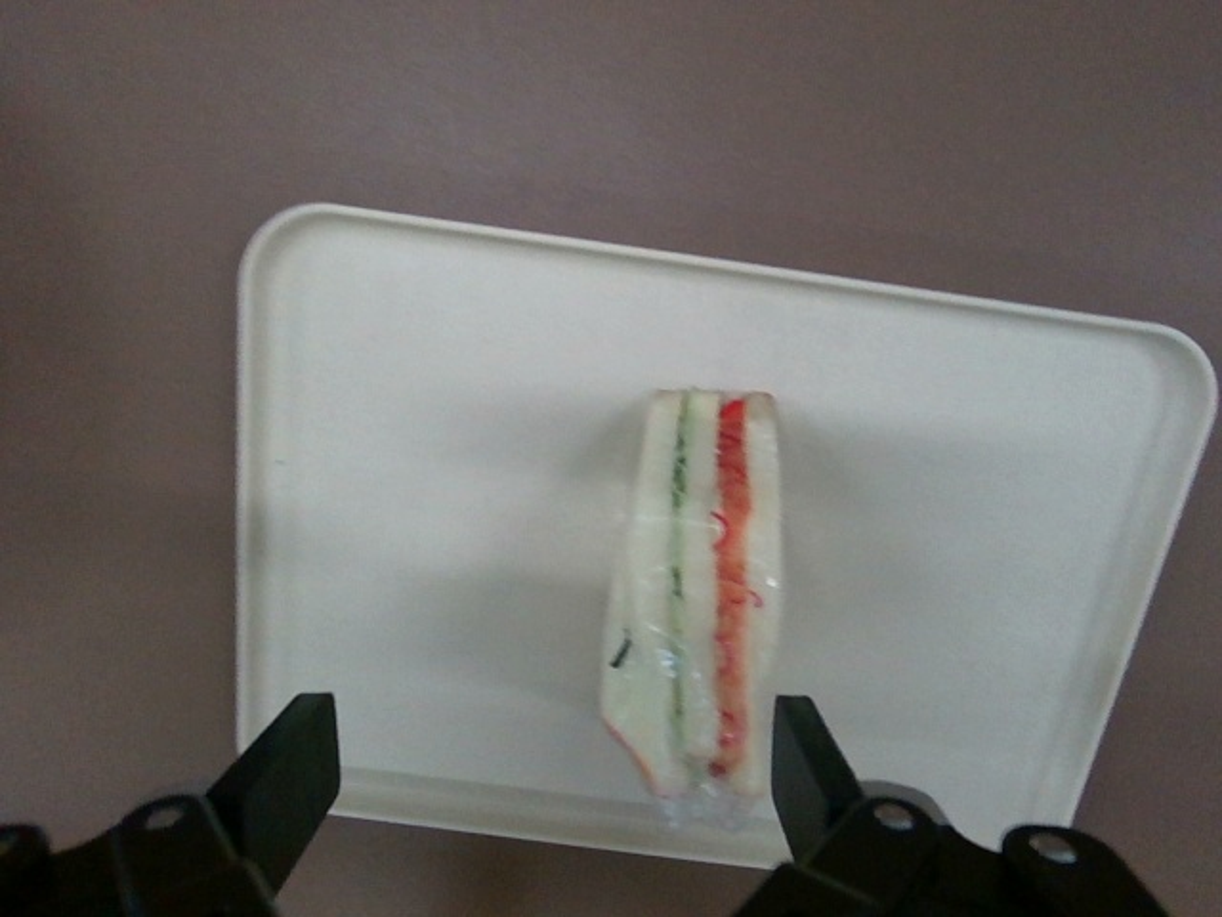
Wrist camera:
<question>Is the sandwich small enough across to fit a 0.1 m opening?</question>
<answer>yes</answer>
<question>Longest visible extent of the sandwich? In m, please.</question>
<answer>0.139 m</answer>
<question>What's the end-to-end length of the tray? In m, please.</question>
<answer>0.388 m</answer>
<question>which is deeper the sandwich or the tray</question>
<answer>the tray</answer>
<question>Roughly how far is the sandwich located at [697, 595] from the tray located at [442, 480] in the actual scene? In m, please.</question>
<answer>0.126 m</answer>
